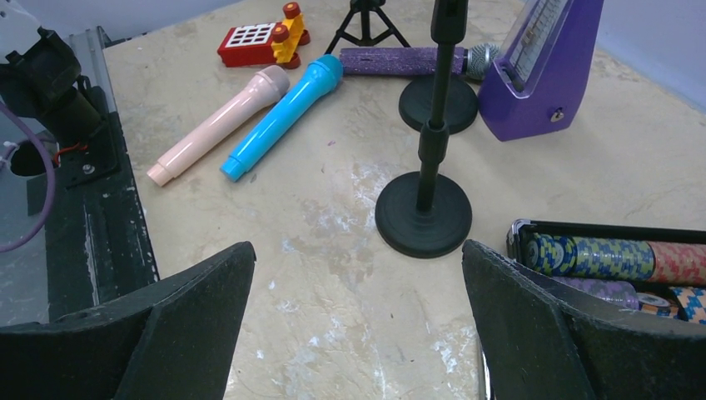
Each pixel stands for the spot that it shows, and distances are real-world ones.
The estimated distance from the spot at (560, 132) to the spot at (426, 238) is 24.9 cm.
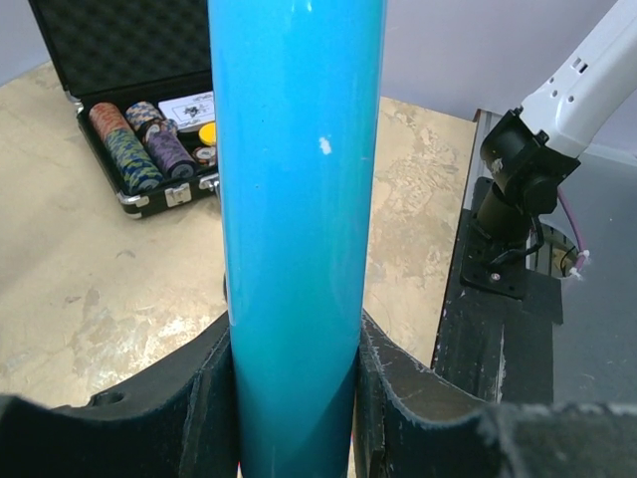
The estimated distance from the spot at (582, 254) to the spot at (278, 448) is 52.2 cm.
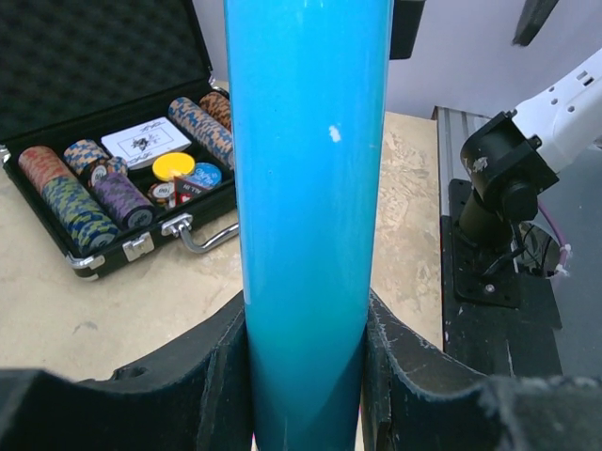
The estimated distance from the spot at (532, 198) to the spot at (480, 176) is 5.5 cm.
